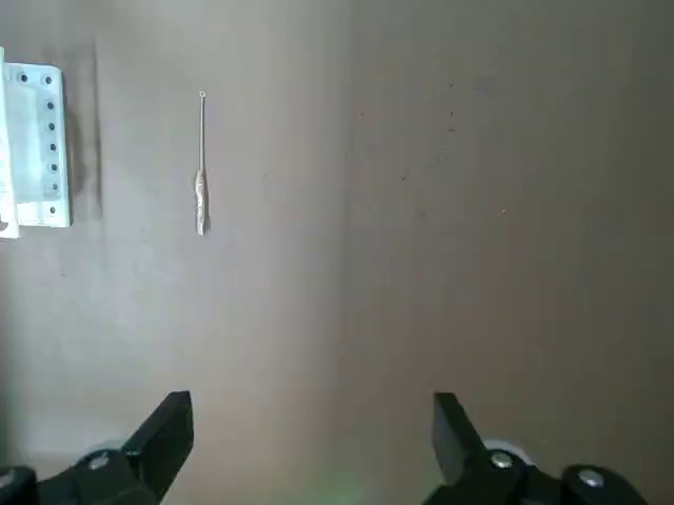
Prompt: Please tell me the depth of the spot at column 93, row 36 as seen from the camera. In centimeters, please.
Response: About 54.0 cm from the camera.

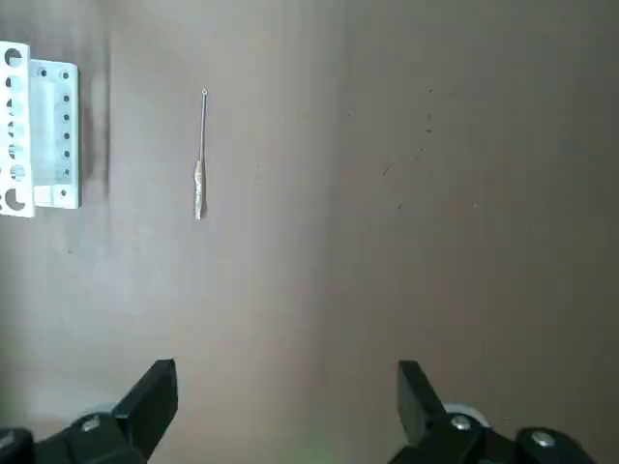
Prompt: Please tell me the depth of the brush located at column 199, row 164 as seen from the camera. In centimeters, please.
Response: About 57.4 cm from the camera.

